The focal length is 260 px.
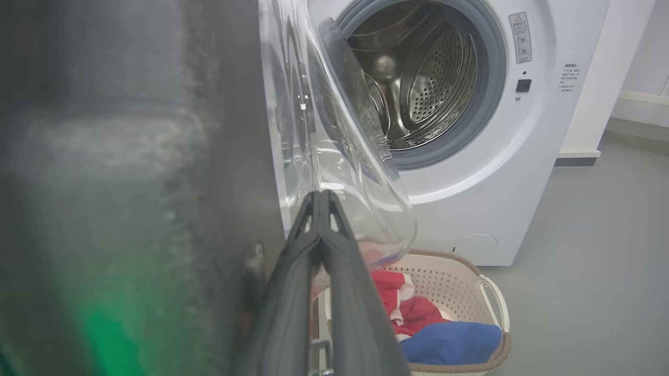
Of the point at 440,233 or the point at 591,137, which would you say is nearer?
the point at 440,233

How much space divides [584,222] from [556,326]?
467 mm

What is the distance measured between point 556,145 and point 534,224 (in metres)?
0.468

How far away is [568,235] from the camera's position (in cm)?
76.7

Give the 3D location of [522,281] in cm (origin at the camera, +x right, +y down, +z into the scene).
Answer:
(50.0, 26.2, 64.7)

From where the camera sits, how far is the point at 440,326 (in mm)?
401

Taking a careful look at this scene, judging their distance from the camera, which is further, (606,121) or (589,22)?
(606,121)

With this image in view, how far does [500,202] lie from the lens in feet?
1.828

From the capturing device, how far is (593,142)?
1053 millimetres

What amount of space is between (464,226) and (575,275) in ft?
1.205

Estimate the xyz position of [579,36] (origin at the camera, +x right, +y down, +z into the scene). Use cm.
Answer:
(40.3, -23.5, 38.7)

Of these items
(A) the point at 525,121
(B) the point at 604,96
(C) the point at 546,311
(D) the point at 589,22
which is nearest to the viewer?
(D) the point at 589,22

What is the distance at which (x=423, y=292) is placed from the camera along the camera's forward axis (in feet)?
1.939

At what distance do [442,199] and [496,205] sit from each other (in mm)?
122

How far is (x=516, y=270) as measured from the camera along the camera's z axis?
67.9 cm

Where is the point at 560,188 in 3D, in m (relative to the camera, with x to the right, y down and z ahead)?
(0.915, 0.029, 0.984)

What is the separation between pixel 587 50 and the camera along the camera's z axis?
395mm

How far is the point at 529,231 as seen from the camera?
0.798 metres

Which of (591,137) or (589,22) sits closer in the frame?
(589,22)

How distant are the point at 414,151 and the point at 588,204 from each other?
0.838 metres

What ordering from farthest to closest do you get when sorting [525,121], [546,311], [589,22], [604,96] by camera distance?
[604,96]
[546,311]
[525,121]
[589,22]

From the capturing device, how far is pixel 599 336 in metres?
0.509

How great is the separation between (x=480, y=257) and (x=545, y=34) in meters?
0.506
